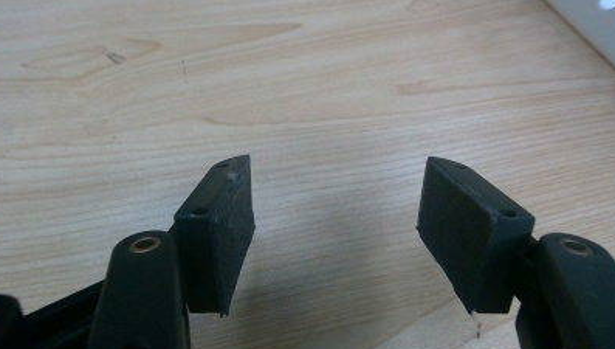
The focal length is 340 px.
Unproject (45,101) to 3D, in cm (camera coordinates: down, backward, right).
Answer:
(-3.2, -14.7, -11.6)

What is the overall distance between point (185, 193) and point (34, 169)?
0.201 ft

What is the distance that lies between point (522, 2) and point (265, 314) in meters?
0.221

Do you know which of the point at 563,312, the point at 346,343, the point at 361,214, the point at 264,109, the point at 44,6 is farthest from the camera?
the point at 44,6

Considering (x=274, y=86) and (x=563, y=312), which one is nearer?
(x=563, y=312)

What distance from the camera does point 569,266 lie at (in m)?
0.061

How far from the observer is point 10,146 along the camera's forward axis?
13.6cm

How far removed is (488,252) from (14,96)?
0.192 metres

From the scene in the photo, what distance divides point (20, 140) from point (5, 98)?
0.026 meters

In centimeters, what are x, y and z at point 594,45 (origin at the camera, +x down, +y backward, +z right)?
(-6.8, -17.5, 15.0)

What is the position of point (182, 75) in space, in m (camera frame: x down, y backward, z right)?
(-0.047, -0.158, -0.059)

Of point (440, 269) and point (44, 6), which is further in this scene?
point (44, 6)

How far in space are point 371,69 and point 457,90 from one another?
0.142ft

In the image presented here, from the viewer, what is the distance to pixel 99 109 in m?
0.147

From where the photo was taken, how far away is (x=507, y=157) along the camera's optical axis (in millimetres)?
147

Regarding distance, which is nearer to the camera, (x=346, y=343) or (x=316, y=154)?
(x=346, y=343)

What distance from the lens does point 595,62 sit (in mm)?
177

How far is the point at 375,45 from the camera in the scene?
17.3 centimetres

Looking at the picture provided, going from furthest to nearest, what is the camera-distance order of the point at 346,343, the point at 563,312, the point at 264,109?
the point at 264,109, the point at 346,343, the point at 563,312

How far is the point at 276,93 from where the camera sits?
0.156 metres

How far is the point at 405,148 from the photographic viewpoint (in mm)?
146

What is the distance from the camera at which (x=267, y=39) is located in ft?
0.561

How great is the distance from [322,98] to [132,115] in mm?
85
